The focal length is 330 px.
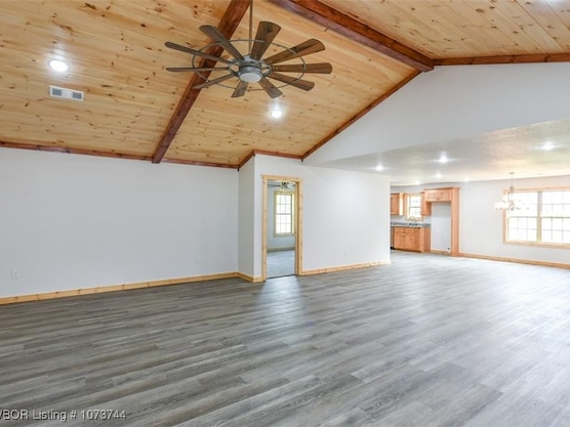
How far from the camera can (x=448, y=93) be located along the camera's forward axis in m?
4.50

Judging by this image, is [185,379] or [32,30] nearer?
[185,379]

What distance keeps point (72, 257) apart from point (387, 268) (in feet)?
21.5

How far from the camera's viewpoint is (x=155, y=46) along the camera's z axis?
12.6 feet

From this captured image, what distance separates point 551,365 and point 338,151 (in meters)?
4.56

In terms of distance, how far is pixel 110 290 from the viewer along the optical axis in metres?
6.07

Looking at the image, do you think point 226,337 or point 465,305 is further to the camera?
point 465,305

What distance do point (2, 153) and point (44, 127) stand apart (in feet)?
2.92

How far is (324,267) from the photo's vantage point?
767cm

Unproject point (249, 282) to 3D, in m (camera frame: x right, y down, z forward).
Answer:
(-0.70, 1.38, 6.70)

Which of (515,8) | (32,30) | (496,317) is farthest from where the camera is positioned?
(496,317)

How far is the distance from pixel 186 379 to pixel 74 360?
123cm

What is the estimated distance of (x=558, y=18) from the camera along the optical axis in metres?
2.73

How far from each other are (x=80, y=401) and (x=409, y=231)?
11.0 meters

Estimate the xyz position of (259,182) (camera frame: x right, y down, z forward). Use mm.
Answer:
(-500, -627, 6803)

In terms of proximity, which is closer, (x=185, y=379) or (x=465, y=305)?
(x=185, y=379)

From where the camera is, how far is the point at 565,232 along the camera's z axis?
834 centimetres

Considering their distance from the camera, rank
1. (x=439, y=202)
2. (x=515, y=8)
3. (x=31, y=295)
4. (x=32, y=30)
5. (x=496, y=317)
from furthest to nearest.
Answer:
1. (x=439, y=202)
2. (x=31, y=295)
3. (x=496, y=317)
4. (x=32, y=30)
5. (x=515, y=8)

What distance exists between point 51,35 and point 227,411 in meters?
3.93

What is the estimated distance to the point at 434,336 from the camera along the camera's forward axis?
145 inches

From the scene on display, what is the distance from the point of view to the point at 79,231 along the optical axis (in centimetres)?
586

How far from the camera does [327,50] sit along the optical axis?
4.22m

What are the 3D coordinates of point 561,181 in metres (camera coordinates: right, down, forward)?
(7.20, -0.83, 8.34)
